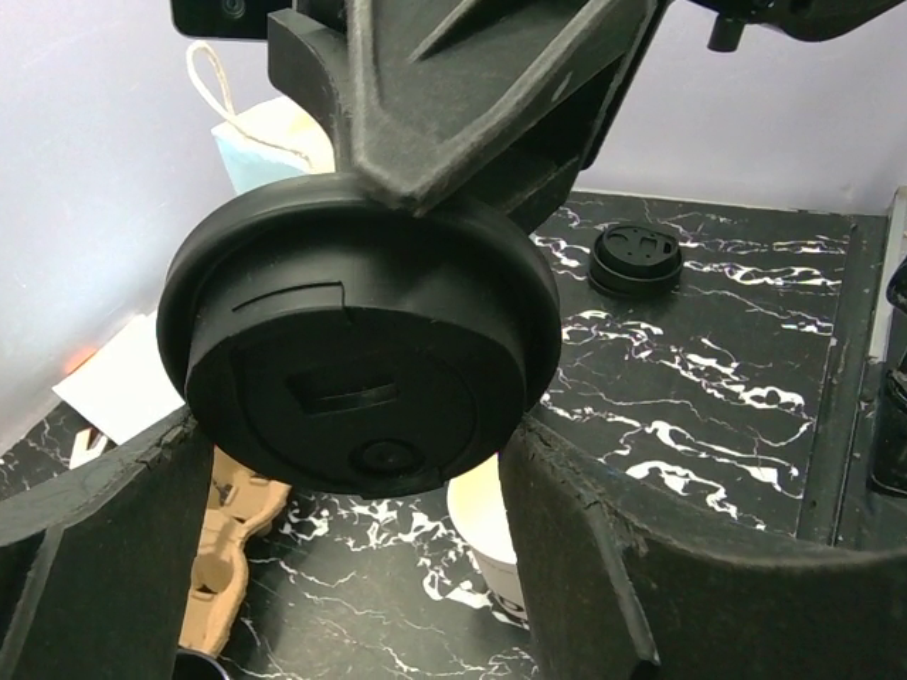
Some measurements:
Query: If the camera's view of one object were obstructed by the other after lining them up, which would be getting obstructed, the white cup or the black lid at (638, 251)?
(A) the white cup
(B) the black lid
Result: B
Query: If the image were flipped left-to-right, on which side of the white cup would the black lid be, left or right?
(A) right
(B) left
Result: B
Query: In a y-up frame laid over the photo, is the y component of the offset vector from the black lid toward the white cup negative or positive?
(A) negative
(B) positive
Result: A
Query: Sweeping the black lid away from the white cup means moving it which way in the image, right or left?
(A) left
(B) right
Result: B
